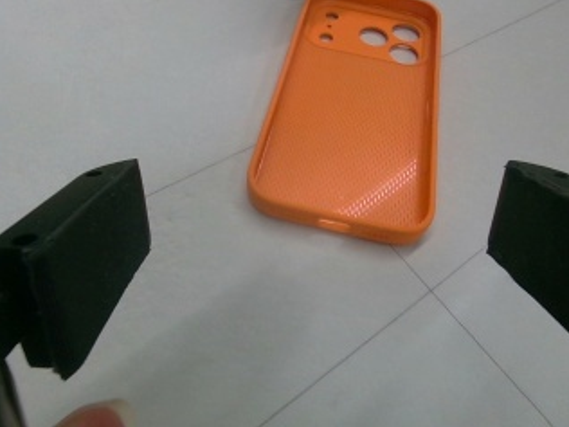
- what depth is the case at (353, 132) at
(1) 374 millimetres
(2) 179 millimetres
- 2
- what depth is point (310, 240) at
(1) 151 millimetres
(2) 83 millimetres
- 1
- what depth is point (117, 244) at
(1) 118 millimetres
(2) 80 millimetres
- 2
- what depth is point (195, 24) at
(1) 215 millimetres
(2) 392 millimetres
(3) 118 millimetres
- 1
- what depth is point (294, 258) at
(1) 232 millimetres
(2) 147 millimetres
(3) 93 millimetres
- 2
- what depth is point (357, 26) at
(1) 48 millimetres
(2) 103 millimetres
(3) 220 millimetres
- 3
